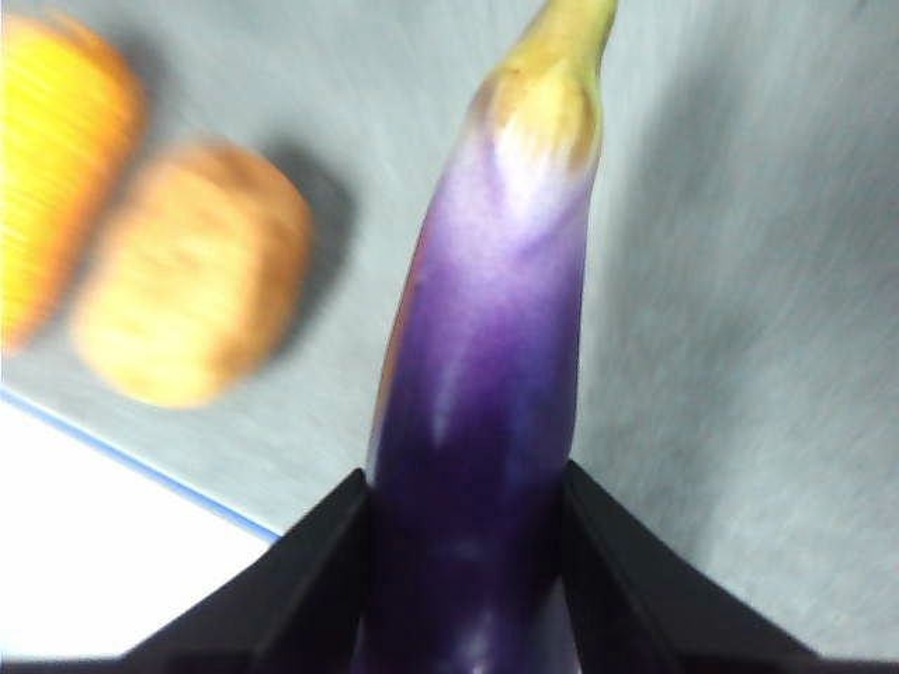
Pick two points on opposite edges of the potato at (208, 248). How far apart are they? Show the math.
Physical span ≈ 9.2 cm
Opposite edges: (147, 402), (248, 151)
Apparent span = √((248 - 147)² + (402 - 151)²) = 271 px
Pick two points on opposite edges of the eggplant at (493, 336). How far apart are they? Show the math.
Physical span ≈ 3.0 cm
Opposite edges: (394, 324), (578, 348)
Apparent span = √((578 - 394)² + (348 - 324)²) = 186 px
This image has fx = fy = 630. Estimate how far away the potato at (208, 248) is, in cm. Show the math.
Distance = focal length × physical span / apparent span = 630 × 9.2 / 271 = 21.4 cm
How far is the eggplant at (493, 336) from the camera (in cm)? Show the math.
Distance = focal length × physical span / apparent span = 630 × 3.0 / 186 = 10.2 cm
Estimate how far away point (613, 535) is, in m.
0.090
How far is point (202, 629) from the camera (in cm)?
7.0
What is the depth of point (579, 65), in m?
0.101
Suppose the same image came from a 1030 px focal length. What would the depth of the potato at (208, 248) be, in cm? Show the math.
Distance = focal length × physical span / apparent span = 1030 × 9.2 / 271 = 35.0 cm
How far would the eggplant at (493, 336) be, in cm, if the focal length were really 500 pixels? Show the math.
Distance = focal length × physical span / apparent span = 500 × 3.0 / 186 = 8.1 cm
